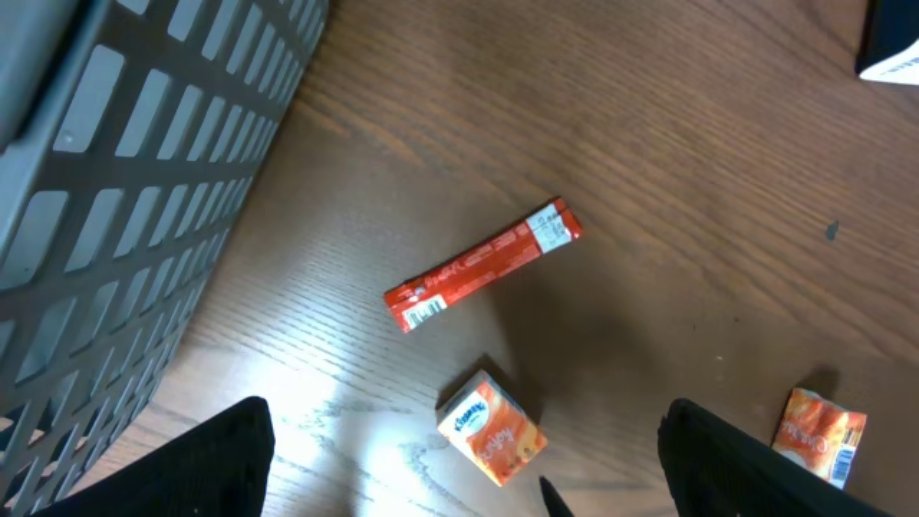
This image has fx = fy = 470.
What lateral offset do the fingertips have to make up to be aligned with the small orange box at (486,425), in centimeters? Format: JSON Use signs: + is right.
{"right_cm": 1.8}
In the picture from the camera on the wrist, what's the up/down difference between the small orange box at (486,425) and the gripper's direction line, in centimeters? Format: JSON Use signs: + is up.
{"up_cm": -19.9}
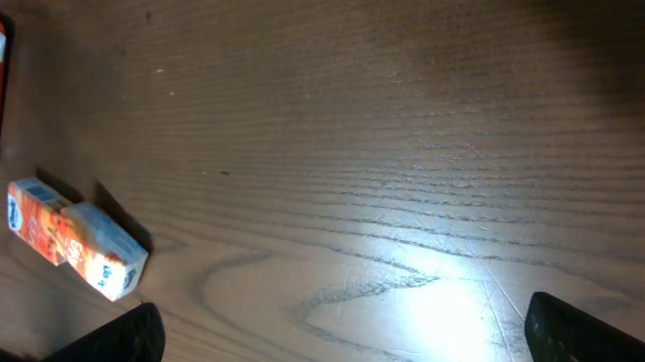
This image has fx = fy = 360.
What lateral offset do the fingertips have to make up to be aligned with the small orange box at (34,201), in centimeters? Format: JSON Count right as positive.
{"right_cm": -26.8}
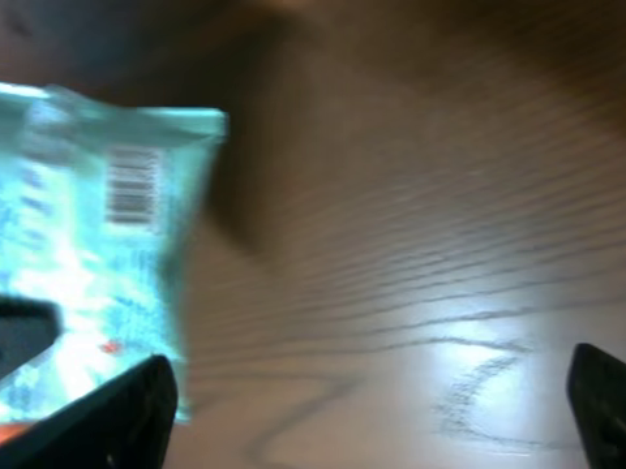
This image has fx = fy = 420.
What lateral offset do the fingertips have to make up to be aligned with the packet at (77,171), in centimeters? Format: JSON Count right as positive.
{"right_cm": -8.2}
